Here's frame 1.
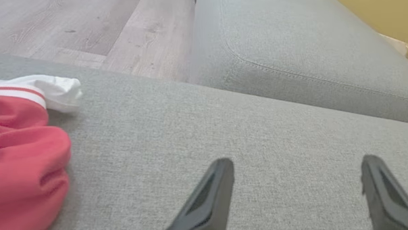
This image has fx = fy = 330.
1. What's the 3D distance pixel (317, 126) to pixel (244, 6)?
53.6 centimetres
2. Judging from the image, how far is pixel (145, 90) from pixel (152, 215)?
I get 17.2 centimetres.
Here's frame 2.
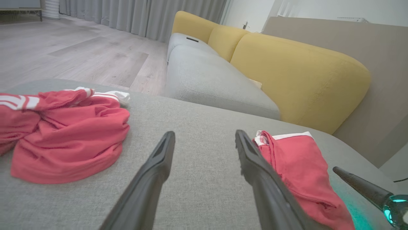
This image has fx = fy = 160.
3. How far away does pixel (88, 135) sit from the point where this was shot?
Depth: 18.7 centimetres.
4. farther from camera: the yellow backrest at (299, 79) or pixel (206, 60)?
Pixel (206, 60) sits farther back.
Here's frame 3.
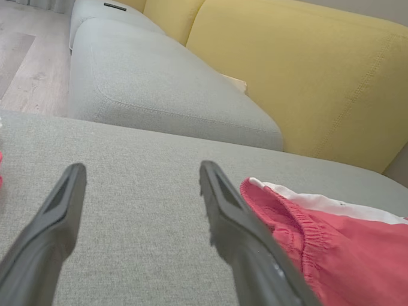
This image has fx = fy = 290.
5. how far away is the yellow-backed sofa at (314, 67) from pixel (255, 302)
The distance is about 90.8 centimetres.
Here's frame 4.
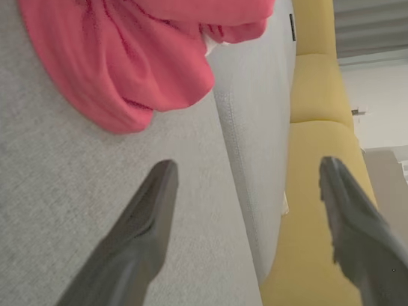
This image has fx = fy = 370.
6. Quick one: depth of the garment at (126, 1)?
Maybe 17.4 centimetres.
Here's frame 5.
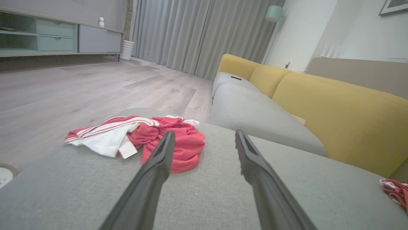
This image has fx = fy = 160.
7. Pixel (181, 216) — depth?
Looks like 21.8 centimetres.
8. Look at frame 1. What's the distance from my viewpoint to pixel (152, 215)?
The depth is 20.7 centimetres.
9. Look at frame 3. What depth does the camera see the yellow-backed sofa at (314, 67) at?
Roughly 88.3 centimetres.
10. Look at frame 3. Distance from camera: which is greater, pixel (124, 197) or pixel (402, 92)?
Pixel (402, 92) is further away.
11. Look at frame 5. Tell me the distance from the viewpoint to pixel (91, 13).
Close to 224.7 centimetres.
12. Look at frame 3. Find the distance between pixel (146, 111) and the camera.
Around 65.6 centimetres.
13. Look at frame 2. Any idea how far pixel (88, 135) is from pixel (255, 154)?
Best guess: 19.8 centimetres.
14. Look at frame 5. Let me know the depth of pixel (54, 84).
Its depth is about 128.9 centimetres.
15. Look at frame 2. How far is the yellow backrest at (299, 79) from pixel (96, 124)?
My estimate is 89.1 centimetres.
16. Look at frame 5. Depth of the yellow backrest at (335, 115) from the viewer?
It's roughly 85.1 centimetres from the lens.
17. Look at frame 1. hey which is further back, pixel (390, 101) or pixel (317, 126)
That's pixel (390, 101).
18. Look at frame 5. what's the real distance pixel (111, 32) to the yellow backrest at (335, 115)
Approximately 289.9 centimetres.
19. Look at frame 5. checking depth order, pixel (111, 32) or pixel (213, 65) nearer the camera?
Going with pixel (111, 32).
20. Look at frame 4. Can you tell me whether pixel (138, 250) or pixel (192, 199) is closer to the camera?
That's pixel (138, 250).
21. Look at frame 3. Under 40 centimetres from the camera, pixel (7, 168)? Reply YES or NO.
YES
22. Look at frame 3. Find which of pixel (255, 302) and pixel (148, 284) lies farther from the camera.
Pixel (148, 284) lies farther out.
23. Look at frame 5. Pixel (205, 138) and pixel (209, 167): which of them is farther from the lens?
Looks like pixel (205, 138).
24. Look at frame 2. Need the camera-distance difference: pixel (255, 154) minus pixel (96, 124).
Close to -10.9 centimetres.
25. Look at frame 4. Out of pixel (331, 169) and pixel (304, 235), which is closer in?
Pixel (331, 169) is the nearer one.
